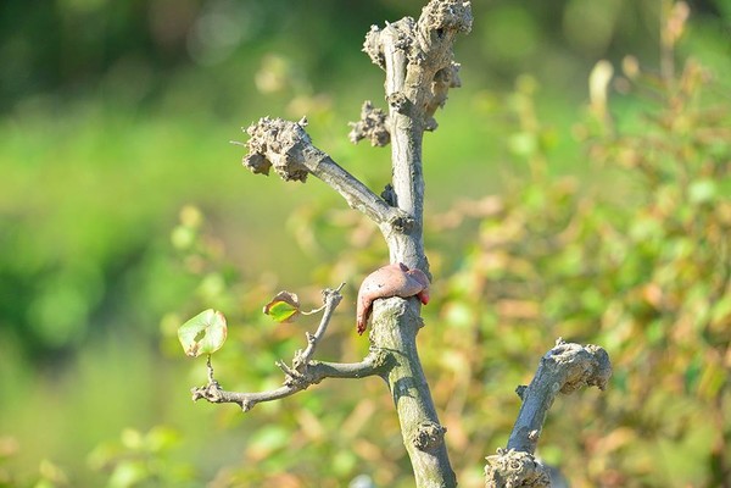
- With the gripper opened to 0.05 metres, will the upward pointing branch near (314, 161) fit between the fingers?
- Yes
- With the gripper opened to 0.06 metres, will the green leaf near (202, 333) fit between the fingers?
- Yes
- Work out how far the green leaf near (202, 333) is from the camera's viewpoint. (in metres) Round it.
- 1.3 metres
